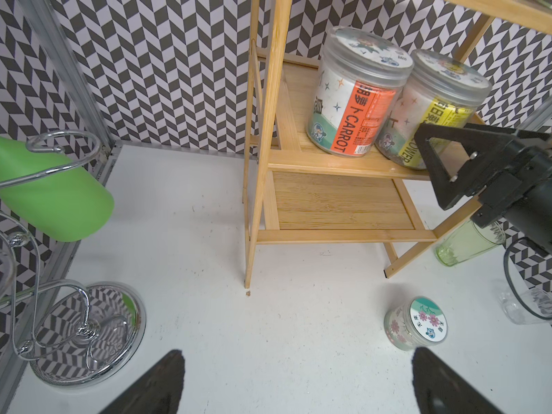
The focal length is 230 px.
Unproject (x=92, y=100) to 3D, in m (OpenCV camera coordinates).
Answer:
(-0.408, -0.219, 0.557)

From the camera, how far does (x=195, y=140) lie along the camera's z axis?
0.65m

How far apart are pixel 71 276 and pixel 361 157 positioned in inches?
20.37

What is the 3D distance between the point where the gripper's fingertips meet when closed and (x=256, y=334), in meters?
0.36

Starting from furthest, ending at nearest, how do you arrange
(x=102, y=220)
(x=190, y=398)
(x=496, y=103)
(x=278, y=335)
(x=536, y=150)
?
(x=496, y=103) > (x=278, y=335) > (x=190, y=398) > (x=102, y=220) > (x=536, y=150)

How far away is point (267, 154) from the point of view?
215mm

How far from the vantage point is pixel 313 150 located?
0.845 feet

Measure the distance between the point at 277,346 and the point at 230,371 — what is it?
8.8 cm

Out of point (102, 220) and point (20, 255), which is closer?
point (102, 220)

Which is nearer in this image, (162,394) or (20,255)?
(162,394)

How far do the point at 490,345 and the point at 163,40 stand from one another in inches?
36.13

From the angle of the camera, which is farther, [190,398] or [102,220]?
[190,398]

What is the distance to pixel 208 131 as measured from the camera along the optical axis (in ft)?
2.06

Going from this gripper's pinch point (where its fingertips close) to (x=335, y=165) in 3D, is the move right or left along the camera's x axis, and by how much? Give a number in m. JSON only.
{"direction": "right", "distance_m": 0.059}

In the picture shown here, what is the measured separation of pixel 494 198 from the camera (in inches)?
7.41

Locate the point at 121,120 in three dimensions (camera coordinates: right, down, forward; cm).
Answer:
(-37.5, -19.5, 60.1)

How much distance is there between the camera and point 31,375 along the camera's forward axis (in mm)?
345

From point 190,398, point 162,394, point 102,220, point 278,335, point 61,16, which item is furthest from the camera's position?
point 61,16

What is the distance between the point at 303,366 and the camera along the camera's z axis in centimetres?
39.7

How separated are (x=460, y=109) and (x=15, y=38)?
653 millimetres

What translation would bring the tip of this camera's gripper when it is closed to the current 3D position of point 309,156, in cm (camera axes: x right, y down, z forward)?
(3.2, -10.6, 15.4)

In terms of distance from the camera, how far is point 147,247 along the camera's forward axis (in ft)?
1.56

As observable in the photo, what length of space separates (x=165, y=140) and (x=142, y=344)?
18.30 inches

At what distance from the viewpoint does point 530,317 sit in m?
0.50

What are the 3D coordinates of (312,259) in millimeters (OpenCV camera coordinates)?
(87, 115, 522)

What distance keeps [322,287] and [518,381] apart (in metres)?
0.46

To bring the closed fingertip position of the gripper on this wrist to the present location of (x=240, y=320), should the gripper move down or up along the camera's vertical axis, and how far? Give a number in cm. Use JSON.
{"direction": "down", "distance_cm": 14.3}
